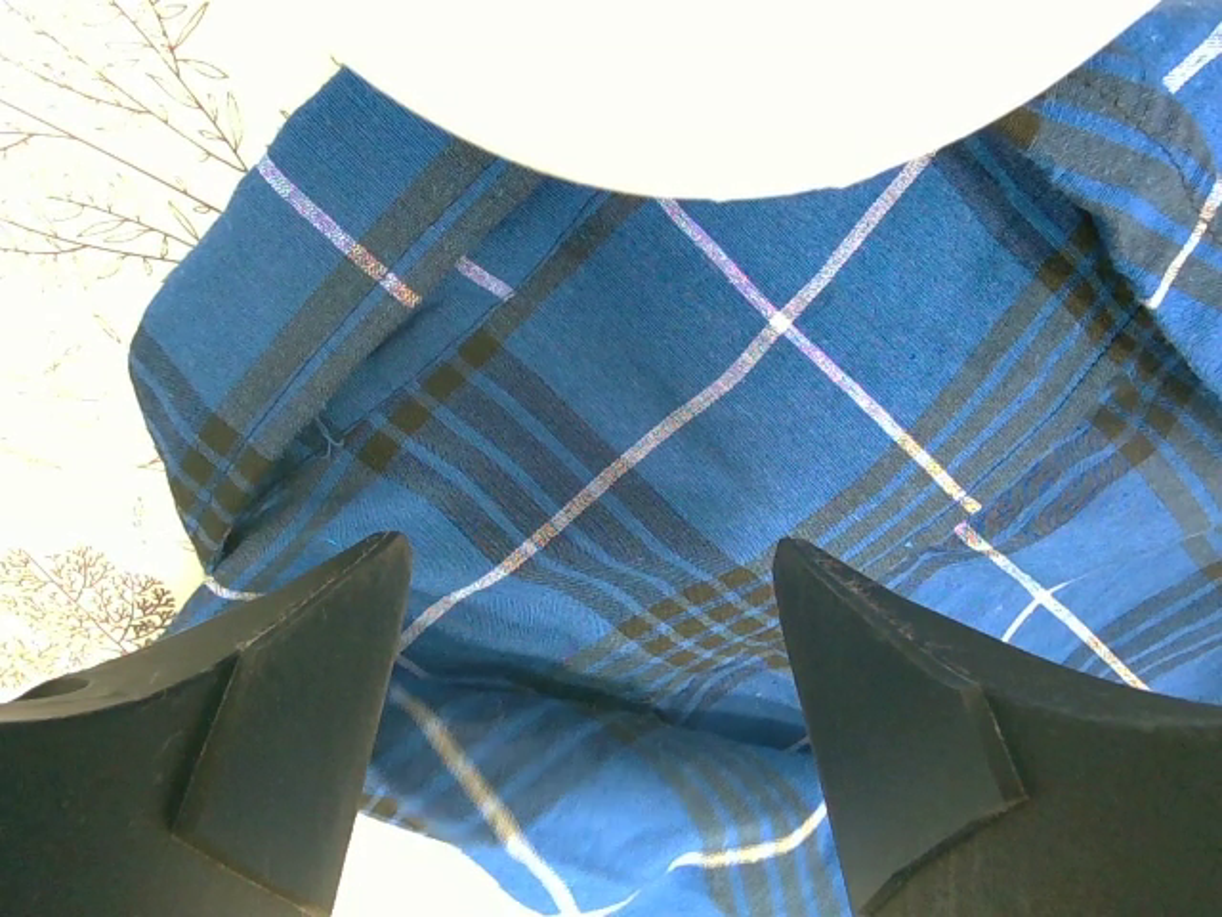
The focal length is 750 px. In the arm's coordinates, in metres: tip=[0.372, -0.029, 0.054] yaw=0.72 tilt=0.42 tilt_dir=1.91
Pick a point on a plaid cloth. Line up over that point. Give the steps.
Plaid cloth: pixel (940, 371)
Spot straight below the gripper: (577, 511)
Gap right in the image ≈ 0.078 m
Gap up in the image ≈ 0.030 m
Image right, in the arm's axes = (cos(yaw), sin(yaw)) = (cos(0.72), sin(0.72)) = (0.752, 0.659)
Image up, in the arm's axes = (-sin(yaw), cos(yaw)) = (-0.659, 0.752)
Move = gap right * image right + gap up * image up = 0.078 * (0.752, 0.659) + 0.030 * (-0.659, 0.752) = (0.039, 0.074) m
Target = tip + move = (0.372, -0.029) + (0.039, 0.074) = (0.411, 0.045) m
Distance to move = sqrt(0.039^2 + 0.074^2) = 0.084 m
Lined up to begin with (within 0.02 m)? 0.084 >= 0.02, so no
